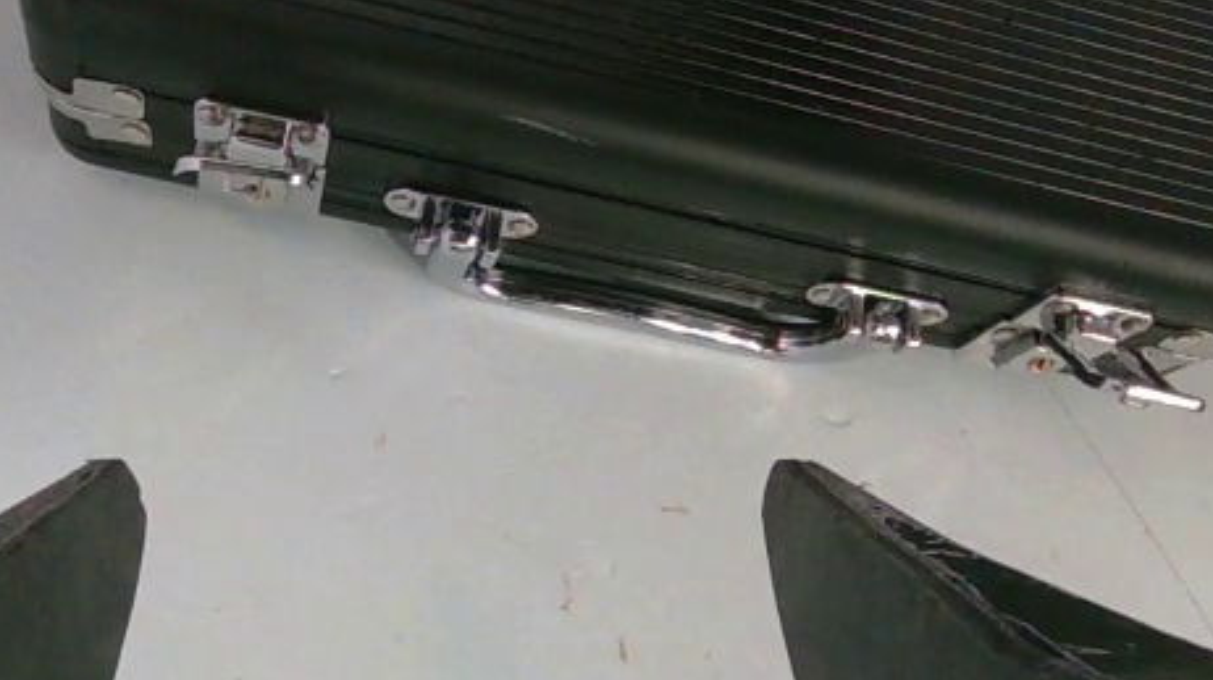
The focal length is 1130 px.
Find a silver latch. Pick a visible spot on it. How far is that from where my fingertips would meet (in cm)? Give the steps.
Where the fingertips would meet: at (441, 486), depth ≈ 14.9 cm
Silver latch: at (253, 164), depth ≈ 24.7 cm
Ahead = object depth - fingertip depth = 24.7 - 14.9 = 9.8 cm
Right of the fingertips ≈ -4.3 cm
Down from the fingertips ≈ -5.9 cm
Distance = √(ahead² + right² + down²) = √(9.8² + (-4.3)² + (-5.9)²) = 12.2 cm
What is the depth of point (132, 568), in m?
0.146
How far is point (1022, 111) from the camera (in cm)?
25.7
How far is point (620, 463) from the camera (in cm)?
28.3
